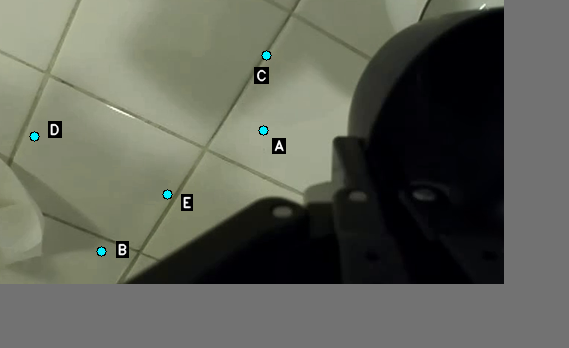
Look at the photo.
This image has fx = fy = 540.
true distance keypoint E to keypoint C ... 5.1 inches.
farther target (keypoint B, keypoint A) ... Keypoint B.
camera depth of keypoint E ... 15.5 inches.
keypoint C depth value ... 13.1 inches.
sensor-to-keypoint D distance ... 14.5 inches.
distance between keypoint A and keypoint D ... 6.0 inches.
